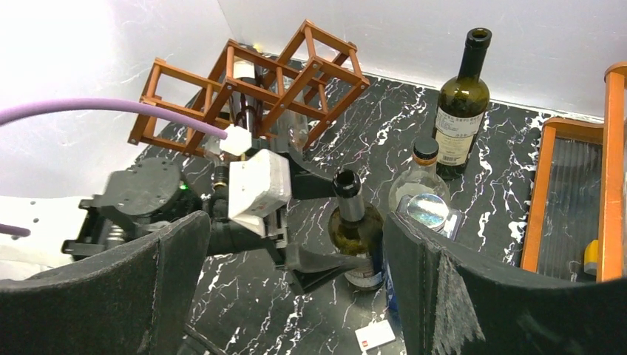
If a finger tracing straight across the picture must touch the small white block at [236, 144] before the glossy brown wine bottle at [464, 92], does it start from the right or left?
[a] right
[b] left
b
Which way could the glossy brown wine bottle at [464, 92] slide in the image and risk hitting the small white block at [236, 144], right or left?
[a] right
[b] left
b
